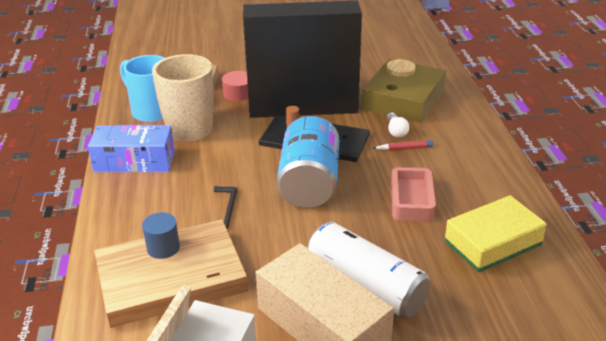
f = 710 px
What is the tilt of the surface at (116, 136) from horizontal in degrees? 0°
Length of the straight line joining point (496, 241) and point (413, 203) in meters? 0.133 m
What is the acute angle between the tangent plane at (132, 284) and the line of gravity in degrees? 90°
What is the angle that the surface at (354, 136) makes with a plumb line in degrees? 90°
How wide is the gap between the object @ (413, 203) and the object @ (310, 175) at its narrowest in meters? 0.072 m
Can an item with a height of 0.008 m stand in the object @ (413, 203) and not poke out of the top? yep
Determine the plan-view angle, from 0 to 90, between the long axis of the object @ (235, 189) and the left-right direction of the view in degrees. 86°
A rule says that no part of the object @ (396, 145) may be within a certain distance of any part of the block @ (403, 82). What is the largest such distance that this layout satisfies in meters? 0.058 m
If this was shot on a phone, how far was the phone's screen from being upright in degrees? 36°
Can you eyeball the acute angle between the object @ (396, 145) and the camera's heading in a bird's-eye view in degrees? 84°
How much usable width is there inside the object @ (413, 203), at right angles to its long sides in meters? 0.038 m
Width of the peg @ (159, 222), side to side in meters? 0.038 m
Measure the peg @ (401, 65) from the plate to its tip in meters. 0.007 m
